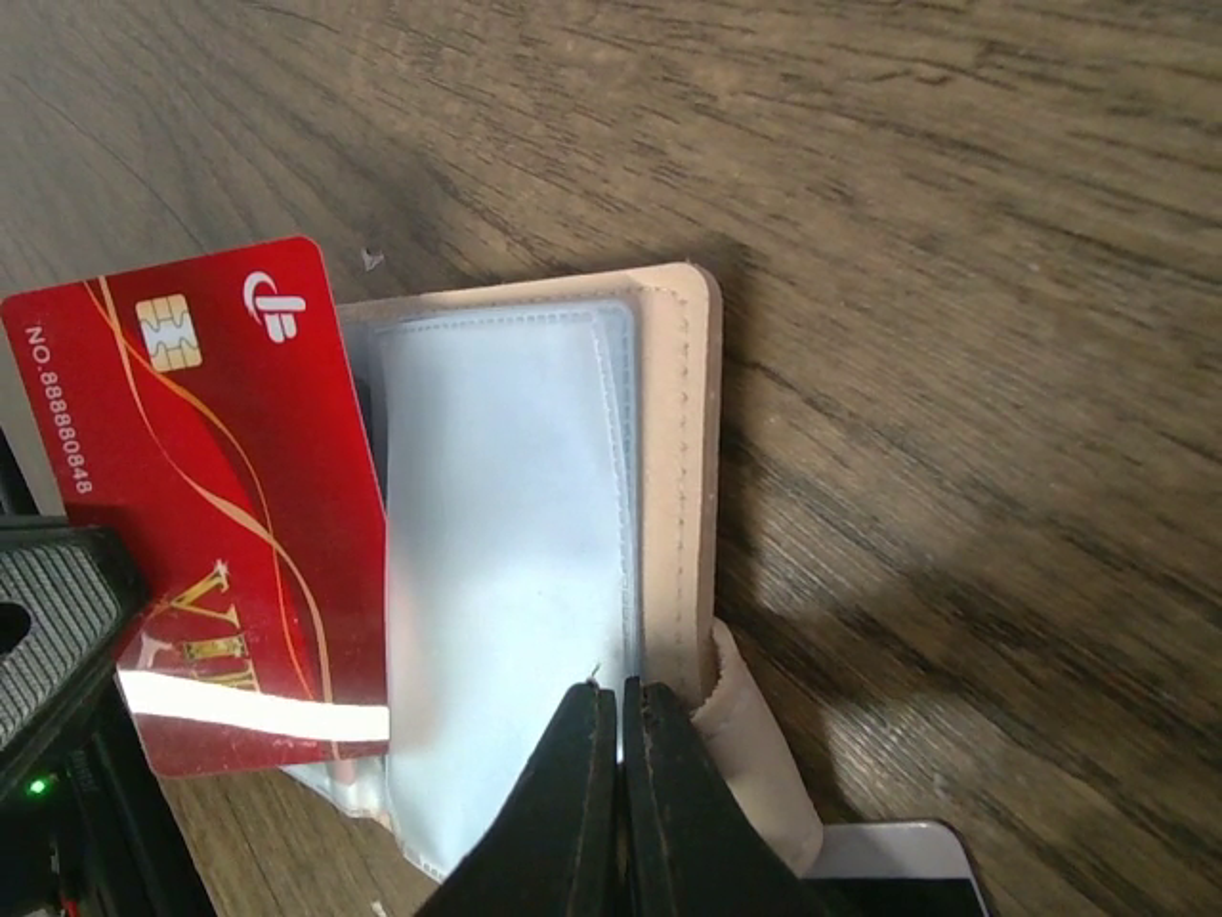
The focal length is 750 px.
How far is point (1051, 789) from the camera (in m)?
0.071
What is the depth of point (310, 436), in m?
0.118
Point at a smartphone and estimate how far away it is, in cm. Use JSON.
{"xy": [884, 868], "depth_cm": 8.2}
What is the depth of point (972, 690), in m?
0.075
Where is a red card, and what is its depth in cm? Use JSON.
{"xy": [188, 383], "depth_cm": 11.5}
